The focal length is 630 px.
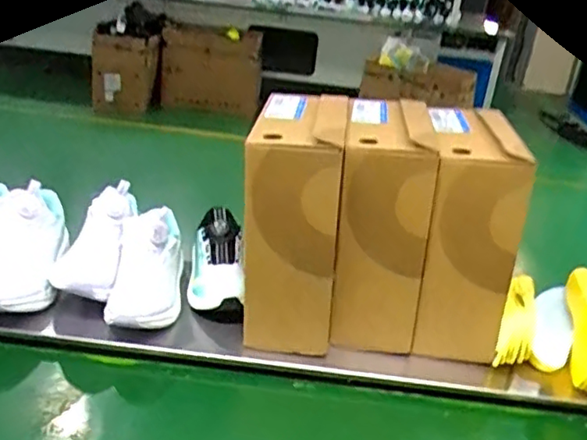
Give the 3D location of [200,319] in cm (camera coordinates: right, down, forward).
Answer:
(-13.1, 14.0, 88.0)

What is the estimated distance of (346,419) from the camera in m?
0.795

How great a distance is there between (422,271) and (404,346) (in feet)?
0.384

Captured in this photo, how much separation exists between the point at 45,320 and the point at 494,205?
0.608 m

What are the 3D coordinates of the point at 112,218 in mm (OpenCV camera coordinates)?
(-265, -2, 916)

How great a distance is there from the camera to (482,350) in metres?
0.860

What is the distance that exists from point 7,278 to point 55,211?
0.117 m

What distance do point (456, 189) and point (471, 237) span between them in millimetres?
70

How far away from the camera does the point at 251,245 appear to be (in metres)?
0.790

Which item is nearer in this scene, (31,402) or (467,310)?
(31,402)

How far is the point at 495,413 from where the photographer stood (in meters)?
0.844

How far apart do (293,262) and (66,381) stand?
1.036 feet

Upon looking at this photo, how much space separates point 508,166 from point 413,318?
24.4 centimetres

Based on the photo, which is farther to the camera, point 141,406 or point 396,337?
point 396,337

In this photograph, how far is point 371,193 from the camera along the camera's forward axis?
2.567 feet

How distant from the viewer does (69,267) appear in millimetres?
912

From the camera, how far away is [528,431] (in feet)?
2.689

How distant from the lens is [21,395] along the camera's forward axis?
2.467 ft

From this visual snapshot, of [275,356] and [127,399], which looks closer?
[127,399]

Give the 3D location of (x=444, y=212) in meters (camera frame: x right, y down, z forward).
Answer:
(0.192, -0.009, 0.795)

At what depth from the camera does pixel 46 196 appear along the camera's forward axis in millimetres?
903
